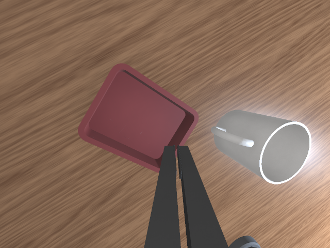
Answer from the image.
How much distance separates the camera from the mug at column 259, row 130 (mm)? Somewhere near 206 mm.
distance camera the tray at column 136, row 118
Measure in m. 0.238 m, roughly.
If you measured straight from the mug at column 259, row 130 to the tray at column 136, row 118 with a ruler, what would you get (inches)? It's about 6.7 in.
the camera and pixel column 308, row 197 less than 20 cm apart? no
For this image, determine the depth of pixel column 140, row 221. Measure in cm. It's 28.7 cm away.
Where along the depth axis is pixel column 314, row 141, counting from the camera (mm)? Pixel column 314, row 141 sits about 372 mm away.
